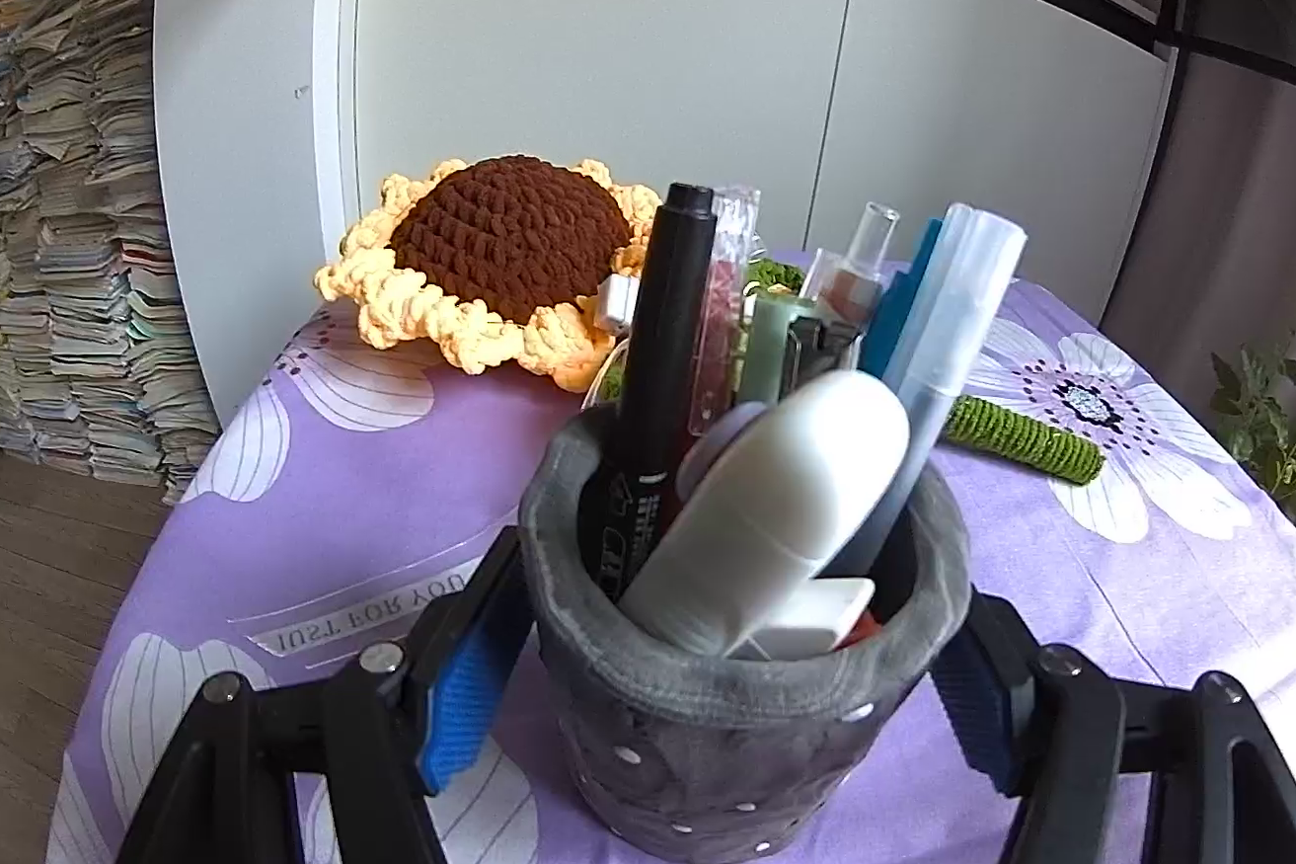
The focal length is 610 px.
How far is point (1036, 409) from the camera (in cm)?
32.4
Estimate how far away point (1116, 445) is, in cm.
30.2
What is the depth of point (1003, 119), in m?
0.64
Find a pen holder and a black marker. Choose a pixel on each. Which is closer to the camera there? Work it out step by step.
Pen holder: at (704, 762), depth ≈ 7.1 cm
Black marker: at (654, 397), depth ≈ 9.3 cm
Depths: 7.1 < 9.3
Closer: pen holder
